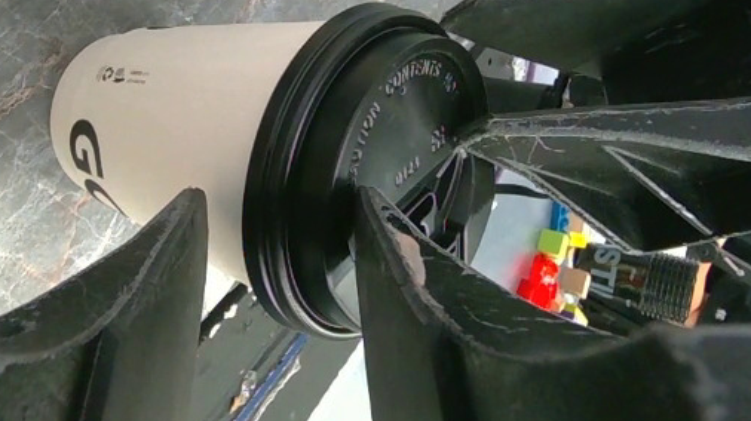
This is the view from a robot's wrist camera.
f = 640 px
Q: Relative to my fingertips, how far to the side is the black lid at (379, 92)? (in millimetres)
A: Approximately 23 millimetres right.
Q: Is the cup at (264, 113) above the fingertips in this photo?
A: Yes.
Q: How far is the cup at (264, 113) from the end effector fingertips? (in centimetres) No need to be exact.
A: Around 2 centimetres to the cup at (264, 113).
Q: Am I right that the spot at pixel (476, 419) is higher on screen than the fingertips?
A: No.
